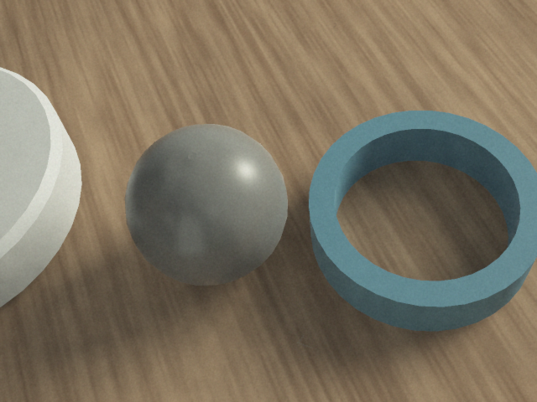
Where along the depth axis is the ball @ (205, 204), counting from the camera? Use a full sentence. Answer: The distance between the lens and the ball @ (205, 204) is 24.7 centimetres.
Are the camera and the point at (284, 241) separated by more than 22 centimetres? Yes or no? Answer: yes
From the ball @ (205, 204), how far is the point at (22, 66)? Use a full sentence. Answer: The ball @ (205, 204) and the point at (22, 66) sit about 19.6 centimetres from each other.
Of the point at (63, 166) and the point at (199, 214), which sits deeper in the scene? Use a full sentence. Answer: Between the point at (63, 166) and the point at (199, 214), the more distant from the lens is the point at (63, 166).
